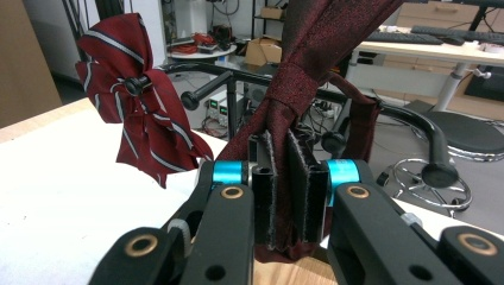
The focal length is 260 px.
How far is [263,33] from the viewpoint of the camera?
296.5 centimetres

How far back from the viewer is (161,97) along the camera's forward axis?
0.605 feet

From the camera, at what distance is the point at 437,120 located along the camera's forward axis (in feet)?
3.413

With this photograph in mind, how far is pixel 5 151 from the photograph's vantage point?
1.312ft

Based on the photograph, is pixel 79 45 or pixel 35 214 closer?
pixel 79 45

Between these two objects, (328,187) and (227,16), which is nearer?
(328,187)

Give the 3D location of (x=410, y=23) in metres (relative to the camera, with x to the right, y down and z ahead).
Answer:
(1.206, -0.904, 1.948)

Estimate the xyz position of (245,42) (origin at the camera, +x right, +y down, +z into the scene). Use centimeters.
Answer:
(-7.1, -110.2, 284.4)

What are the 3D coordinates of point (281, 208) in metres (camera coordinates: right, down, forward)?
(0.011, 0.024, 0.092)

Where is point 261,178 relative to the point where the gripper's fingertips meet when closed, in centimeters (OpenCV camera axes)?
(-0.6, 0.4, -3.6)

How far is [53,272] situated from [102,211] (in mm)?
76

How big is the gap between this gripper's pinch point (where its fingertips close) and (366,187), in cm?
4.8

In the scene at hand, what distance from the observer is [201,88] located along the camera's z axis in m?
0.166

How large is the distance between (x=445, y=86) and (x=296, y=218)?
183.8 cm

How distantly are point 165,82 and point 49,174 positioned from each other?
0.983 ft

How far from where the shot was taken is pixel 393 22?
6.535 feet

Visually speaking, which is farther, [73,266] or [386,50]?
[386,50]

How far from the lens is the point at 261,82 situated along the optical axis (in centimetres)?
18.6

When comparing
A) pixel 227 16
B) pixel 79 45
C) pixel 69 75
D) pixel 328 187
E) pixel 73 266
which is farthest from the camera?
pixel 227 16

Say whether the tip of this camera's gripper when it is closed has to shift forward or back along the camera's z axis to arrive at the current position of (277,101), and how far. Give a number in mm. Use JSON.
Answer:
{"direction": "back", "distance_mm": 27}

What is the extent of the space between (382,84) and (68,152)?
1.708 meters

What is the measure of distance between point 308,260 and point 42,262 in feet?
0.875

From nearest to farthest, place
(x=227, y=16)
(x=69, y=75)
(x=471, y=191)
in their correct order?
(x=471, y=191) → (x=69, y=75) → (x=227, y=16)

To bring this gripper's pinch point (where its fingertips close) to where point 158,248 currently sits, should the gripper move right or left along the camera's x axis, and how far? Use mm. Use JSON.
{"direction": "left", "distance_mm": 28}

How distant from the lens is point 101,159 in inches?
15.54

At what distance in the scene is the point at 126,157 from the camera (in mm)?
254

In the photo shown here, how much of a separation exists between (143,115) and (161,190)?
17.0cm
